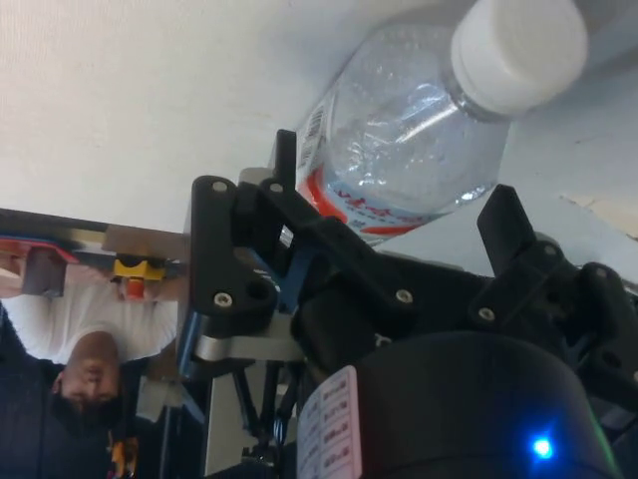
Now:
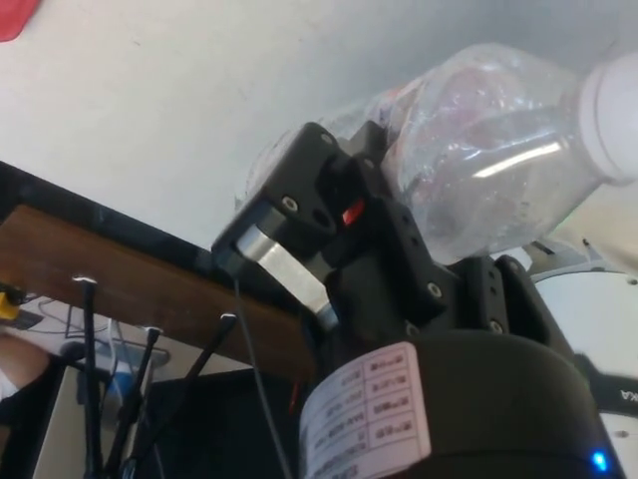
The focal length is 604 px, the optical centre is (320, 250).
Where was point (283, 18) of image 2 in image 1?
[227, 115]
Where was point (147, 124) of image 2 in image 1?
[159, 189]
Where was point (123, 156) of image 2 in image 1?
[157, 206]
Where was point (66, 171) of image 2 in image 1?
[118, 217]
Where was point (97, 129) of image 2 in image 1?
[118, 195]
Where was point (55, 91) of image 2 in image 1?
[57, 178]
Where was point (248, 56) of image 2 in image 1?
[215, 143]
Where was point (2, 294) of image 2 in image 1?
[145, 262]
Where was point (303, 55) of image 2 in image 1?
[274, 136]
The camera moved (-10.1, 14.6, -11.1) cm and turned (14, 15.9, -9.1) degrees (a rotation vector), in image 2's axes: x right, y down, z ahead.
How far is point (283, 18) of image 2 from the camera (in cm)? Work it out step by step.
In image 1: (227, 115)
Lens distortion: small
Without the rotation = (227, 115) rotated by (-14, -15.9, 9.1) degrees = (61, 233)
Parallax in x = 61 - 283 = -222 px
Pixels from centre = 61 - 320 = -259 px
Depth = (focal length * move right - pixels from centre * move ahead) / parallax = (604 * (-10.1) - (-259) * (-11.1)) / (-222) = (-6100.4 - 2874.9) / (-222) = -8975.3 / (-222) = 40.4 cm
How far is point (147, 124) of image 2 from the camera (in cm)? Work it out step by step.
In image 1: (159, 189)
Lens distortion: small
Without the rotation = (159, 189) rotated by (-14, -15.9, 9.1) degrees = (-39, 297)
Parallax in x = -39 - 147 = -186 px
Pixels from centre = -39 - 320 = -359 px
Depth = (focal length * move right - pixels from centre * move ahead) / parallax = (604 * (-10.1) - (-359) * (-11.1)) / (-186) = (-6100.4 - 3984.9) / (-186) = -10085.3 / (-186) = 54.2 cm
